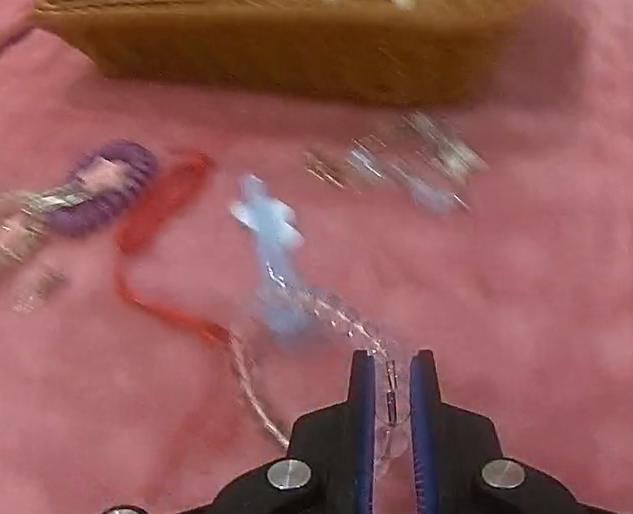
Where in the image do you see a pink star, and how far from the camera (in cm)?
(108, 185), 22.6 cm

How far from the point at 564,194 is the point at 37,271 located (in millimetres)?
216

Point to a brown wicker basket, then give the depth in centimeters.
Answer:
[309, 24], 19.4 centimeters

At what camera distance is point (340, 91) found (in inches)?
9.46

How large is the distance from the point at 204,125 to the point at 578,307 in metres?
0.184

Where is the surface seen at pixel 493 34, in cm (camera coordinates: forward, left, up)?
(17.7, -6.3, 8.2)

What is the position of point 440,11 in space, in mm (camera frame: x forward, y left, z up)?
(176, -43, 89)

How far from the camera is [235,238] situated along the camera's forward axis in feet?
0.655

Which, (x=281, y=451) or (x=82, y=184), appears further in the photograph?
(x=82, y=184)

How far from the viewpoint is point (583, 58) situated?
0.242 metres

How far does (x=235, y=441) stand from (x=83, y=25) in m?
0.217

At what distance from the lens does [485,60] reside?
200 mm

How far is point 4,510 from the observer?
0.142 metres

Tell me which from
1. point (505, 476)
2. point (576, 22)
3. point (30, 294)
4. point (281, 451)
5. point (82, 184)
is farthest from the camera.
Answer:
point (576, 22)

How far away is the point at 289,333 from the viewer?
6.69 inches

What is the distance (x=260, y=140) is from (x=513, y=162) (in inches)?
4.33

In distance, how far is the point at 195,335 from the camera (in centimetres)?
17.5

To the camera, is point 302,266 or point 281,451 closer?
point 281,451

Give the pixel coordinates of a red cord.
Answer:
(160, 203)

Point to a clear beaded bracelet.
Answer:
(344,319)

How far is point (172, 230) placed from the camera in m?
0.208
